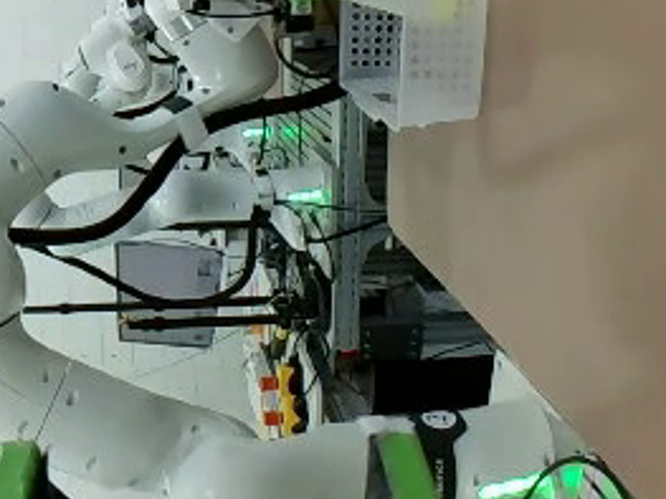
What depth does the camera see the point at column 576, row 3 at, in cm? 58.7 cm
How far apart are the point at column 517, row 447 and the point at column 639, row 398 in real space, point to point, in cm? 40.1 cm
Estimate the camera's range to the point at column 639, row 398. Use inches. 21.0 in
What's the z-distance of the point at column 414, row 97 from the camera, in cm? 75.0 cm
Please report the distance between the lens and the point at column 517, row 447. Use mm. 918 mm
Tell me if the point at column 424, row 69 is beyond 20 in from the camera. yes
